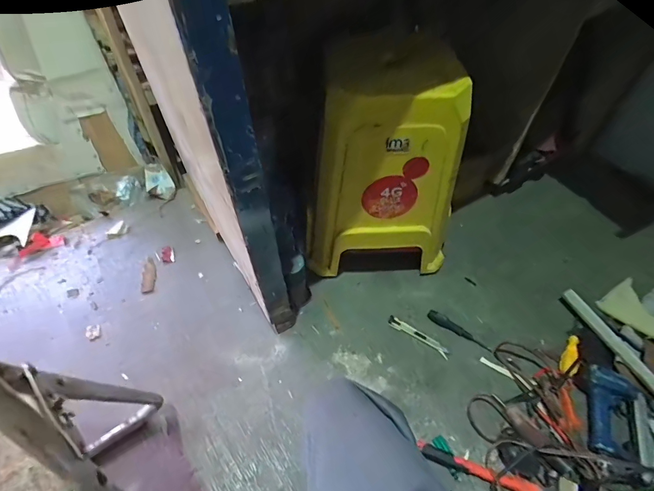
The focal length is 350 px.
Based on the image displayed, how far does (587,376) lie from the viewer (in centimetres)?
76.8

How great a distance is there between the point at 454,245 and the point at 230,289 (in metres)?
0.604

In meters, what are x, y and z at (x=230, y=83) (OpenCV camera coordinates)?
(-0.105, -0.176, 0.382)

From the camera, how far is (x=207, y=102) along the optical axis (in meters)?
0.386

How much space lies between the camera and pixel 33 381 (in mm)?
294

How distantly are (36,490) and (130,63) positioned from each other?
107.0cm

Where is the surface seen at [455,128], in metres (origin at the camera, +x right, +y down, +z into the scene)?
(0.228, -0.208, 0.622)

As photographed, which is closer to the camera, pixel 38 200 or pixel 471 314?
pixel 471 314

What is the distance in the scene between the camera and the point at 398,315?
860 millimetres

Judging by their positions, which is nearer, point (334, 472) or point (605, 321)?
point (334, 472)

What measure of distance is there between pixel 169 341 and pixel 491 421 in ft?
2.394

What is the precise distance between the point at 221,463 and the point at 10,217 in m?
0.943

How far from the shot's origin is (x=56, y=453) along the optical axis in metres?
0.287

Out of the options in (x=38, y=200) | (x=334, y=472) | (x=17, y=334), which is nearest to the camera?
(x=334, y=472)

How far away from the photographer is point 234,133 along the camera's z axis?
1.391ft

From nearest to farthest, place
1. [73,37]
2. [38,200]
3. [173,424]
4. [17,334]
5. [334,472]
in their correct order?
1. [334,472]
2. [173,424]
3. [17,334]
4. [73,37]
5. [38,200]

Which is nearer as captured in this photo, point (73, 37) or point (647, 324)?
point (647, 324)

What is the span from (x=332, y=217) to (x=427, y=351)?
0.382 m

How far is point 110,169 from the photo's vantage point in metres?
1.176

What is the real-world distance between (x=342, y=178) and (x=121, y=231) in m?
0.702

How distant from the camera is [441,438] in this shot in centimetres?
71.3

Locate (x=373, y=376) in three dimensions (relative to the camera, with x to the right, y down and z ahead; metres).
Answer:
(0.104, 0.293, 0.785)

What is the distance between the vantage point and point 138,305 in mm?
874
